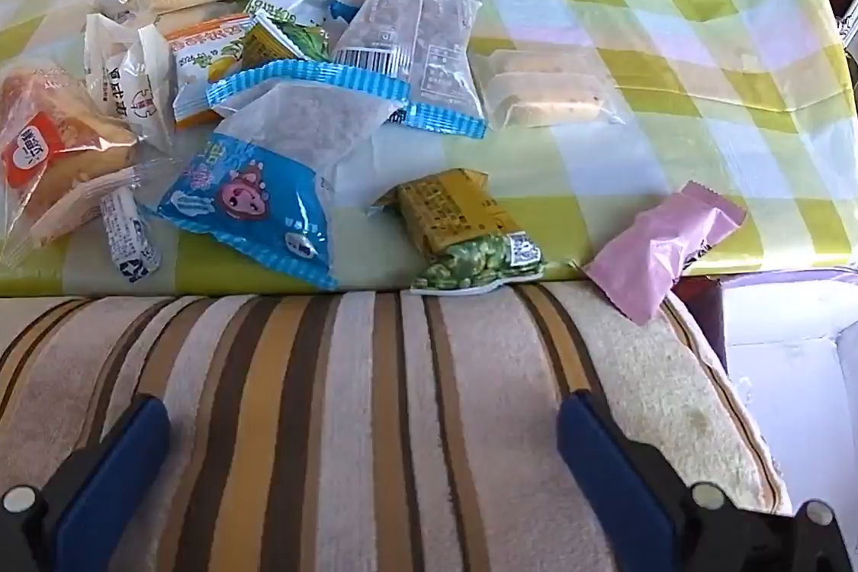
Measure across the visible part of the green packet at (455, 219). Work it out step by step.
Physical size ≈ 4.6 cm
Edge pixels: (437, 173), (485, 291)
Size in the image = √((485 − 437)² + (291 − 173)²) = 127 px
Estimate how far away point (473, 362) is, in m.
0.125
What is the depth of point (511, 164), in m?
0.197
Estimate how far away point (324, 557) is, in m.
0.080
